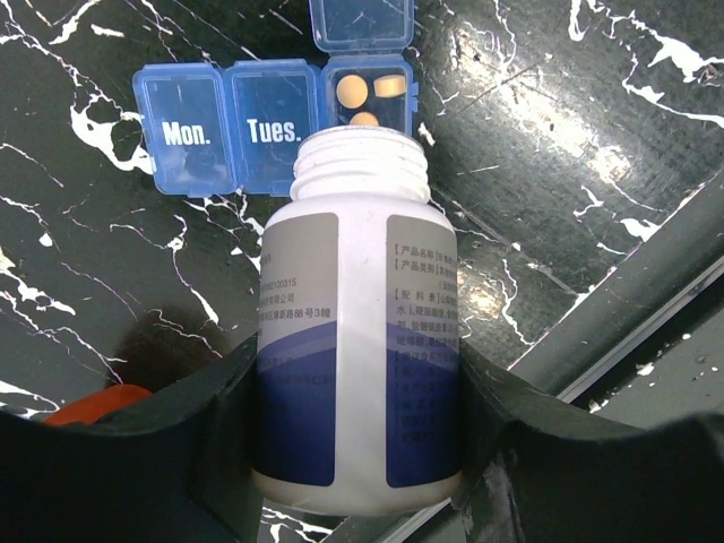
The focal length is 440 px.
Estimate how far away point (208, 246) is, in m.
0.179
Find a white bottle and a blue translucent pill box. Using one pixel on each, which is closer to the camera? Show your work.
White bottle: pixel (360, 385), depth ≈ 8.9 cm
Blue translucent pill box: pixel (224, 130), depth ≈ 13.6 cm
Depths: 8.9 < 13.6
Answer: white bottle
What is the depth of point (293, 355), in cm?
9.3
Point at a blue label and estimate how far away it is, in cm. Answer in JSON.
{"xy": [298, 364], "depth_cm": 9.2}
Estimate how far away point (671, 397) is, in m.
0.191
